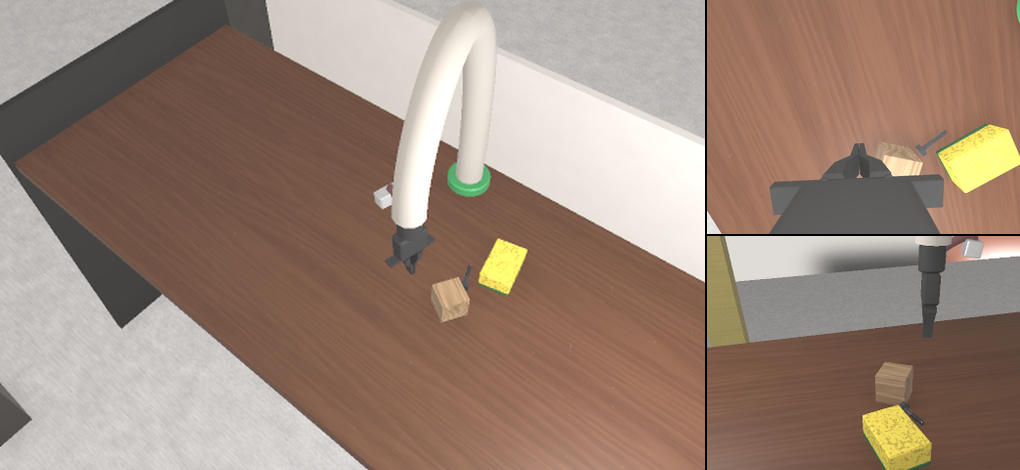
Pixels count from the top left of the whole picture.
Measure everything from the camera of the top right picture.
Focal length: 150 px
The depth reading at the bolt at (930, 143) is 230 millimeters.
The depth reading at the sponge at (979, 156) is 210 millimeters.
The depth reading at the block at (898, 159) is 191 millimeters.
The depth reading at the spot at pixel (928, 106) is 233 millimeters.
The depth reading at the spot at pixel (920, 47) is 216 millimeters.
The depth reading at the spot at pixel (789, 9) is 201 millimeters.
